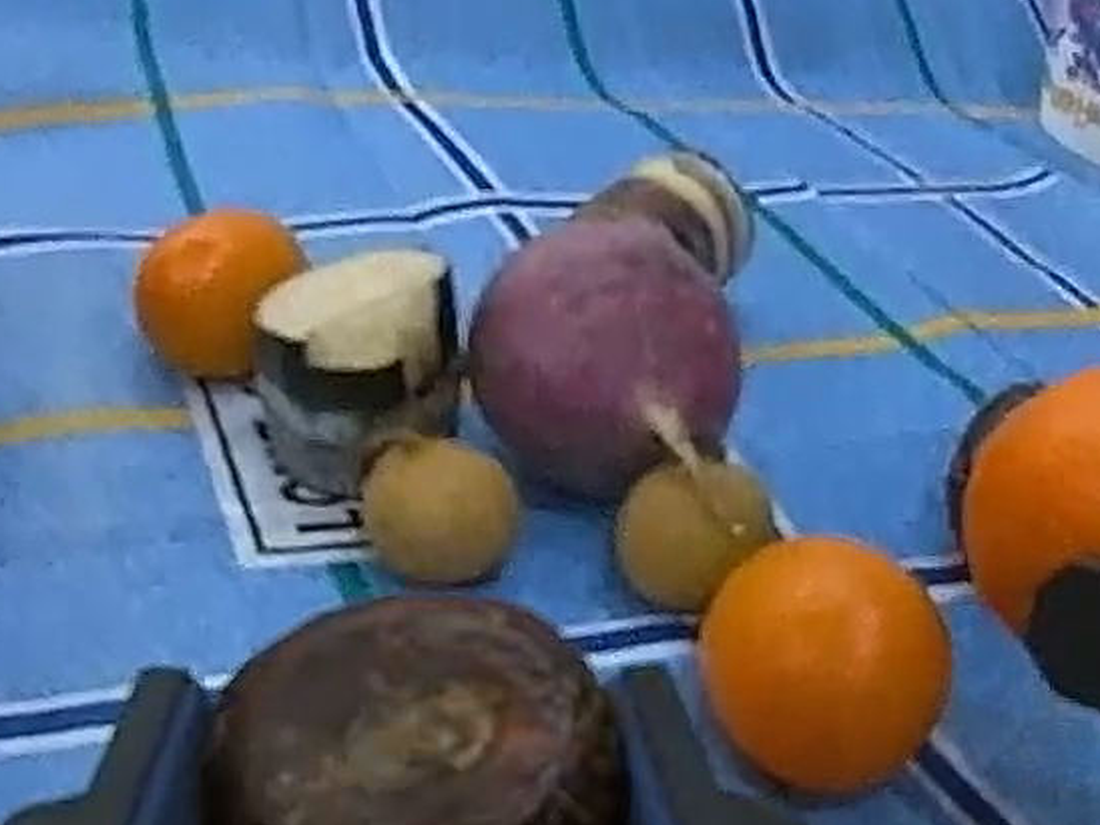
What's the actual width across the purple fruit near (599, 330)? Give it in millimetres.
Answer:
48 millimetres
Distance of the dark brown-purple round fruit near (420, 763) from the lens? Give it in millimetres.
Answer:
102 millimetres
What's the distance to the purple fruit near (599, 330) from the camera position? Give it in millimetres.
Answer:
208 millimetres
